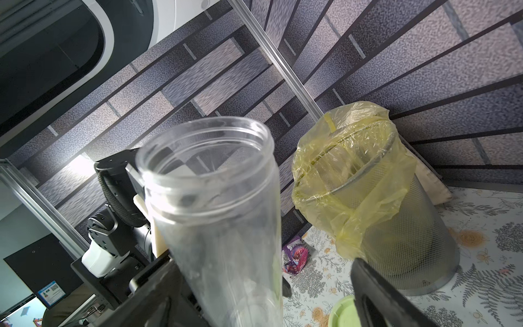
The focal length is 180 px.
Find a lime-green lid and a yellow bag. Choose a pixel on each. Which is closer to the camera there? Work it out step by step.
Lime-green lid: pixel (344, 317), depth ≈ 27.6 cm
Yellow bag: pixel (353, 165), depth ≈ 48.5 cm
Depths: 27.6 < 48.5
Answer: lime-green lid
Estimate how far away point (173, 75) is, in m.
0.71
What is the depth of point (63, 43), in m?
1.62
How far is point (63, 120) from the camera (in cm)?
63.9
